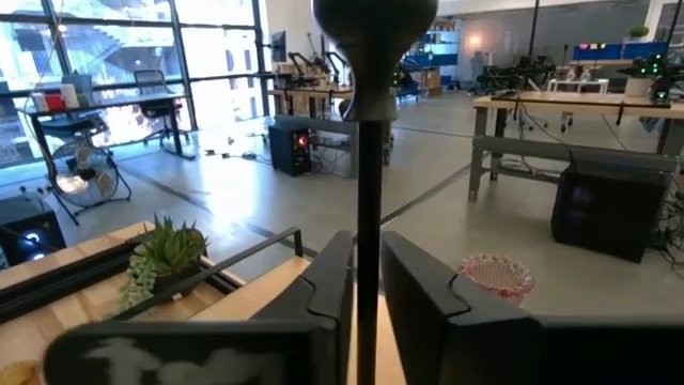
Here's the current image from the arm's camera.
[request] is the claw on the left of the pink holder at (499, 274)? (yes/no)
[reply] yes
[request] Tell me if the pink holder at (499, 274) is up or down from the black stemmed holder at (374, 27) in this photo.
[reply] down
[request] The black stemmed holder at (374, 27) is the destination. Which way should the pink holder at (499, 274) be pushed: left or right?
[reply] left
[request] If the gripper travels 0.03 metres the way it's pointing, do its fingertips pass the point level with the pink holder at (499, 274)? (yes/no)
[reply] no
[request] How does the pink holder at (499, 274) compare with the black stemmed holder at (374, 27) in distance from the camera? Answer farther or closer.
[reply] farther
